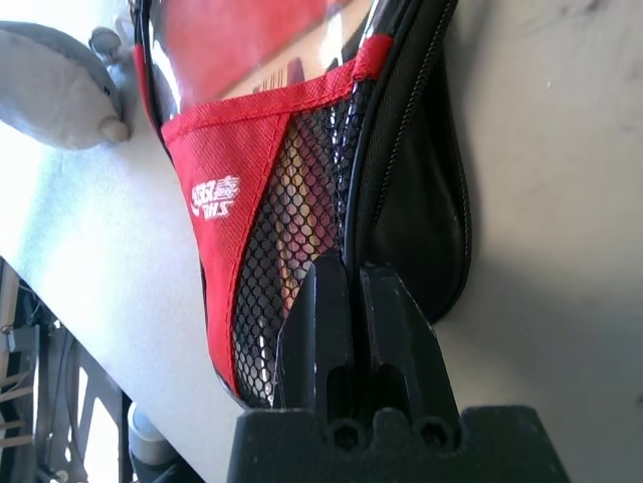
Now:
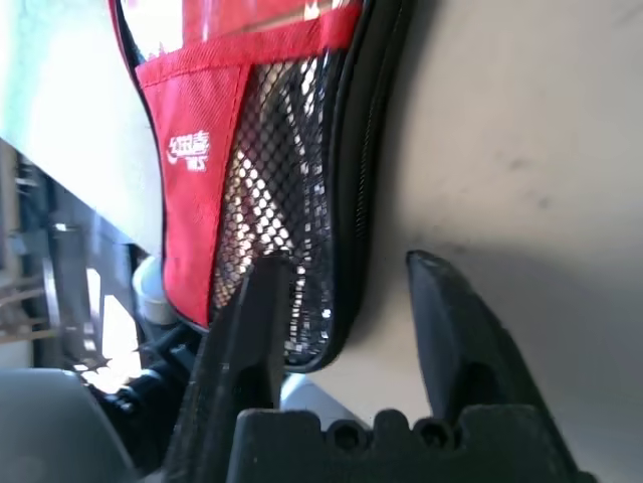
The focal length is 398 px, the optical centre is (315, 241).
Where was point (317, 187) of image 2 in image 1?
moved
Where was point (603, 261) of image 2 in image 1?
out of view
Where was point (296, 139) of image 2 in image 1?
moved
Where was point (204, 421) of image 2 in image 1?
on the gripper
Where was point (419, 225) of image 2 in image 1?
hidden
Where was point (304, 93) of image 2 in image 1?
moved
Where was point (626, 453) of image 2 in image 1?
out of view
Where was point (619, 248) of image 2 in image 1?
out of view
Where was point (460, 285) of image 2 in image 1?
on the gripper
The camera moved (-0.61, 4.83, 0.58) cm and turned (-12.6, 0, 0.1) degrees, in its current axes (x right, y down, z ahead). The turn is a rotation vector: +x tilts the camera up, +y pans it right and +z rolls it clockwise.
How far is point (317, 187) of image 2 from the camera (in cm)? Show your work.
In image 1: it moved, so can't triangulate
Depth by eye ~ 13.5 cm
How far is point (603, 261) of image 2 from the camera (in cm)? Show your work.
In image 1: out of view, so can't triangulate
Depth by eye ~ 11.5 cm
